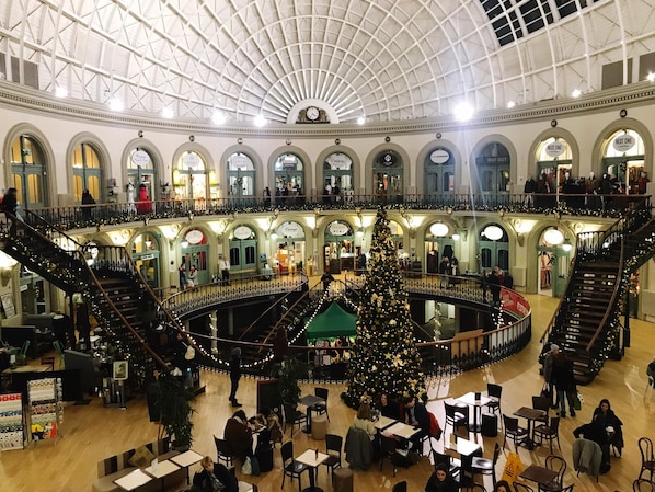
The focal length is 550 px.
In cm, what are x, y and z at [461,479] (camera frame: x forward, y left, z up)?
(964, -236, -410)

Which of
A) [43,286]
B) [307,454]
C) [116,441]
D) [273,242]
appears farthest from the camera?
[273,242]

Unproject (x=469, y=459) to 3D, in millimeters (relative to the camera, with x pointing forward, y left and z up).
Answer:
(9759, -2526, -3803)

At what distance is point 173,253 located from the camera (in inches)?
1118

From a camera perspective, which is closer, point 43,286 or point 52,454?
point 52,454

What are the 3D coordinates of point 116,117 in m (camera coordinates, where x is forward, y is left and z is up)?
(25.24, 9.79, 5.95)

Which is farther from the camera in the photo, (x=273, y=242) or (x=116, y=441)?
(x=273, y=242)

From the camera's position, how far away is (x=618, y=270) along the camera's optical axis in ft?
55.9

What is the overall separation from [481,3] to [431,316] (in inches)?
631

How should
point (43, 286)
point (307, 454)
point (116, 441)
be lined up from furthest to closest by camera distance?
point (43, 286)
point (116, 441)
point (307, 454)

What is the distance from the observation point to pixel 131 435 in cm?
1236

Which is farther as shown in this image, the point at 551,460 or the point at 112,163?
the point at 112,163

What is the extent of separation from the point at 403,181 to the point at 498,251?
702cm

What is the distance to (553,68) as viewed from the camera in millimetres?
25043

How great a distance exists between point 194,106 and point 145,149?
149 inches

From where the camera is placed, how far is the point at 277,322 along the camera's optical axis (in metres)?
24.4

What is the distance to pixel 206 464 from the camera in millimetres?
8706

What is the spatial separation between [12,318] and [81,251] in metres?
5.36

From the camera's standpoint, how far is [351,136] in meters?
32.7

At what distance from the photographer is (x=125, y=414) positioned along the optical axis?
1353 cm

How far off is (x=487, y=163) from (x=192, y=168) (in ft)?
52.8

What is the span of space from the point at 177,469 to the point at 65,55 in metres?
18.8

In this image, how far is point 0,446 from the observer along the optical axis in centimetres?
1166
